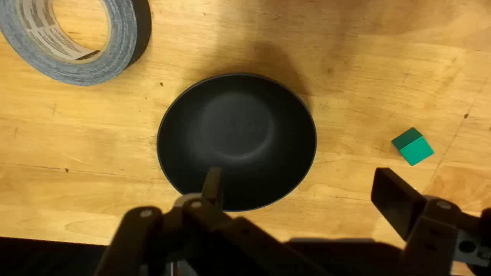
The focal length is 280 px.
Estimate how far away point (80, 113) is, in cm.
35.5
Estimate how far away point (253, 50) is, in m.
0.319
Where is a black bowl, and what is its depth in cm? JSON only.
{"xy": [238, 126], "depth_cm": 35.9}
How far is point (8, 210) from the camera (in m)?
0.431
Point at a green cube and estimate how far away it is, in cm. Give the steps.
Position in the image: (415, 149)
Edges: (403, 133), (422, 160)
Span in the image = √((422 - 403)² + (160 - 133)²) = 33 px
Physical span ≈ 4.3 cm
Depth = focal length × physical span / span in the image = 280 × 4.3 / 33 = 36.5 cm
